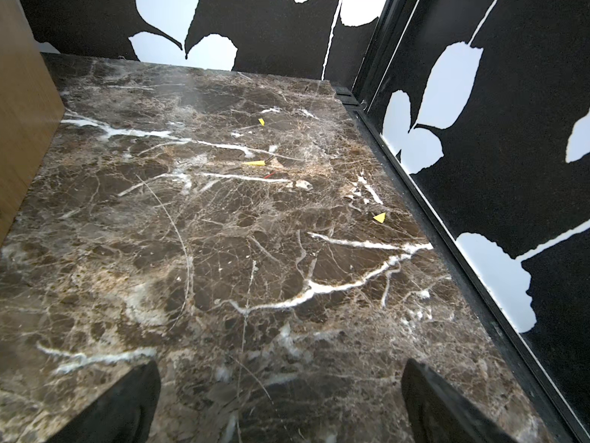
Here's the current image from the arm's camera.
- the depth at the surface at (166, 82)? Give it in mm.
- ~314mm
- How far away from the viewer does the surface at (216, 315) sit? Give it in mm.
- ~159mm
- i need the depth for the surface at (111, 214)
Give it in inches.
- ~7.2in
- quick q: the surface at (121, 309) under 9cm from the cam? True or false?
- False
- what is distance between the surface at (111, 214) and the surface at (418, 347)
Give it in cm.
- ~24.0cm
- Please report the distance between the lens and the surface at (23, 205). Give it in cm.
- ~17.2cm
